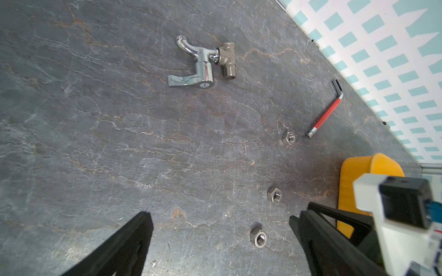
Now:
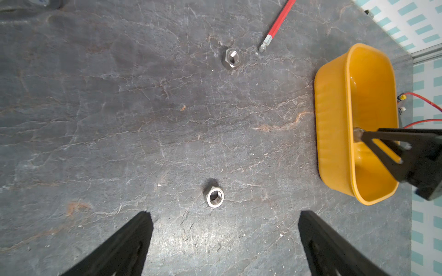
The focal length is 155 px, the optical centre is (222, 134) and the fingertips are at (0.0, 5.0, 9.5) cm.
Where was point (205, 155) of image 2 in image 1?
[258, 202]
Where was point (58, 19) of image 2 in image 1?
[204, 94]
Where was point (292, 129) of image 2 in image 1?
[320, 201]
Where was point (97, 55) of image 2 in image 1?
[216, 117]
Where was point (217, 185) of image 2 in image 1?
[262, 230]
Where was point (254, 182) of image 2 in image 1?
[286, 237]
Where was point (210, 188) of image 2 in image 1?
[258, 230]
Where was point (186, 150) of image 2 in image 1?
[247, 194]
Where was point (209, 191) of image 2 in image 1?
[257, 232]
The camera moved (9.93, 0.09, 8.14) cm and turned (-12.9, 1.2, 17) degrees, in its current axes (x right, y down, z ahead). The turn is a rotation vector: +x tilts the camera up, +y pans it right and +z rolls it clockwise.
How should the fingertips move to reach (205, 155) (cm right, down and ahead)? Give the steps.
Match in image 1: (258, 202)
Lens distortion: small
With the camera's turn undone = (258, 202) rotated by (12.9, -1.2, -17) degrees = (265, 152)
Parallax in x = 265 - 205 = 60 px
Pixels from centre = 265 - 222 = 43 px
Depth = (focal length * move right - pixels from centre * move ahead) / parallax = (155 * 9.93 - 43 * 8.14) / 60 = (1539.15 - 350.02) / 60 = 1189.13 / 60 = 19.8 cm
Right of the camera ~ -2.1 cm
Down from the camera ~ 2.5 cm
From the fingertips = (right, down, depth) - fingertips = (-2.1, 2.5, 19.8) - (0.0, 5.0, 9.5) = (-2.1, -2.5, 10.3) cm
Is that point where the fingertips would close? no
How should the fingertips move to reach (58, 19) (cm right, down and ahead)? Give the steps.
Match in image 1: (204, 94)
Lens distortion: small
With the camera's turn undone = (204, 94) rotated by (12.9, -1.2, -17) degrees = (182, 63)
Parallax in x = 182 - 58 = 124 px
Pixels from centre = 182 - 222 = -40 px
Depth = (focal length * move right - pixels from centre * move ahead) / parallax = (155 * 9.93 - (-40) * 8.14) / 124 = (1539.15 - (-325.6)) / 124 = 1864.75 / 124 = 15.0 cm
Right of the camera ~ -16.0 cm
Down from the camera ~ -10.5 cm
From the fingertips = (right, down, depth) - fingertips = (-16.0, -10.5, 15.0) - (0.0, 5.0, 9.5) = (-16.0, -15.5, 5.5) cm
Is that point where the fingertips would close? no
